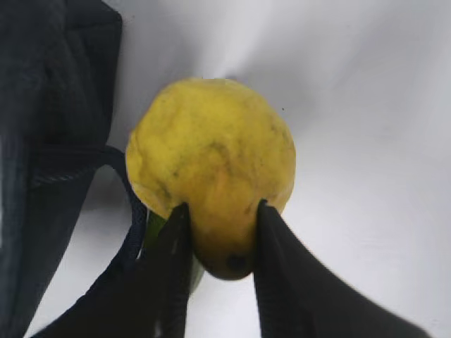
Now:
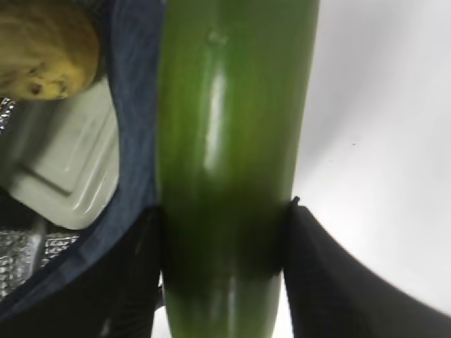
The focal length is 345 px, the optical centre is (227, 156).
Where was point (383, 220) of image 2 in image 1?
[329, 194]
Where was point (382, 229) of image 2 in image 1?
[329, 205]
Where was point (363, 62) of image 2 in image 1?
[283, 28]
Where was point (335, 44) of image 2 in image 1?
[252, 16]
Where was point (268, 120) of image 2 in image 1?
out of view
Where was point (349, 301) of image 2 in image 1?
on the gripper
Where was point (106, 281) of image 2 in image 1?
on the gripper
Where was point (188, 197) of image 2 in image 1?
out of view
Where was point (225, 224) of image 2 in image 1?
out of view
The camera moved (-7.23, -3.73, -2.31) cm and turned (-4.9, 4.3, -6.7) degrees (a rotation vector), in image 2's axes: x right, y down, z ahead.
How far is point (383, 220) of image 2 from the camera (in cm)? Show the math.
Match in image 1: (329, 194)
Lens distortion: small
Without the rotation = (329, 194) rotated by (4.9, -4.3, 6.7) degrees = (298, 174)
Disparity in x = 298 − 383 = -85 px
Pixels from centre = 298 − 227 = 71 px
Depth = (focal length × move right − pixels from centre × move ahead) ÷ disparity = (345 × (-7.23) − 71 × (-2.31)) ÷ (-85) = (-2494.35 − (-164.01)) ÷ (-85) = -2330.34 ÷ (-85) = 27.4 cm
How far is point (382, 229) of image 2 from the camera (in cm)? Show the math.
Match in image 1: (329, 205)
Lens distortion: small
Without the rotation = (329, 205) rotated by (4.9, -4.3, 6.7) degrees = (296, 184)
Disparity in x = 296 − 382 = -86 px
Pixels from centre = 296 − 227 = 69 px
Depth = (focal length × move right − pixels from centre × move ahead) ÷ disparity = (345 × (-7.23) − 69 × (-2.31)) ÷ (-86) = (-2494.35 − (-159.39)) ÷ (-86) = -2334.96 ÷ (-86) = 27.2 cm
